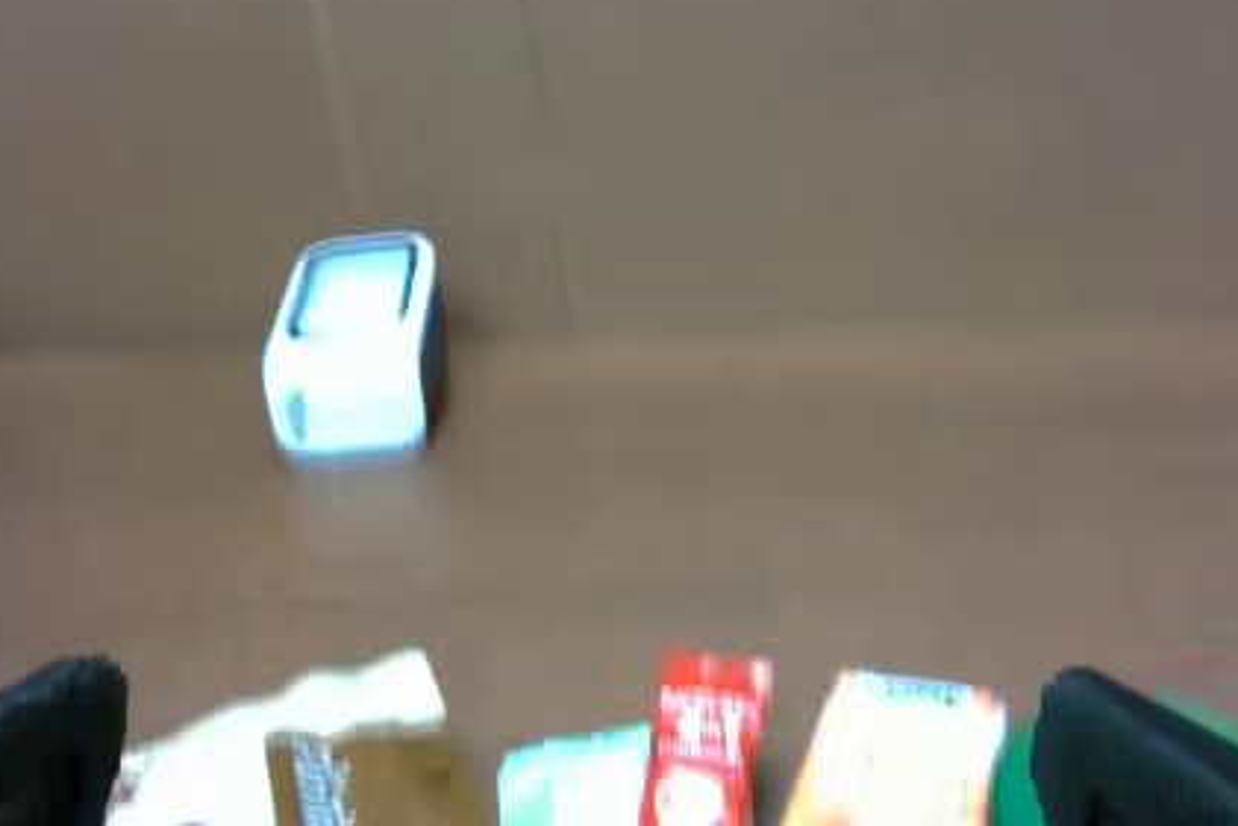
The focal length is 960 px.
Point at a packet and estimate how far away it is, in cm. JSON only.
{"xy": [713, 695], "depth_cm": 28.8}
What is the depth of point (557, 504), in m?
0.469
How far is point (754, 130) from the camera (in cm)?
57.7
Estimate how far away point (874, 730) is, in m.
0.289
